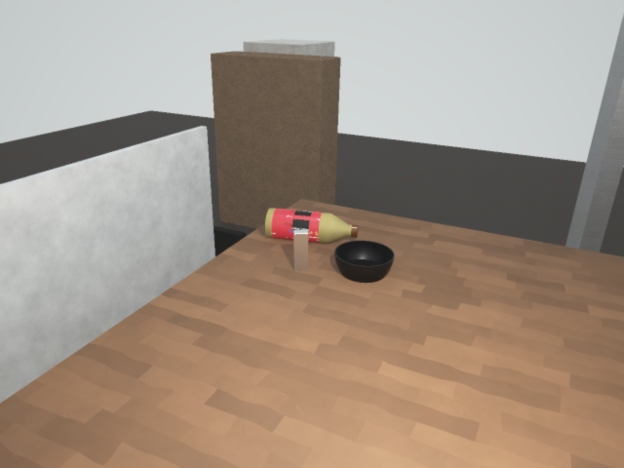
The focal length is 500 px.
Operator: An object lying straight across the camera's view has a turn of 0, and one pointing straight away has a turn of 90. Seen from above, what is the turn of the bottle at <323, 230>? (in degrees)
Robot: 11
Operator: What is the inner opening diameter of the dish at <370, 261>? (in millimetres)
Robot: 117
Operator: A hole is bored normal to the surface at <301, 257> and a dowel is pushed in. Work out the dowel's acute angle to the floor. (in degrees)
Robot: 0
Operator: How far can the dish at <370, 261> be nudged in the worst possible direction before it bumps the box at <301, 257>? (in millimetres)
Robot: 54
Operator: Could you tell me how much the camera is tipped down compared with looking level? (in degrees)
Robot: 24
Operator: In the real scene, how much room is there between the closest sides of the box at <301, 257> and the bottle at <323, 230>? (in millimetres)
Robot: 93
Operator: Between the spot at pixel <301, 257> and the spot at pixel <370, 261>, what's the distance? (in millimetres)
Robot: 151
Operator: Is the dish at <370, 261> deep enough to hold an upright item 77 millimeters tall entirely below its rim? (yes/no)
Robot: no
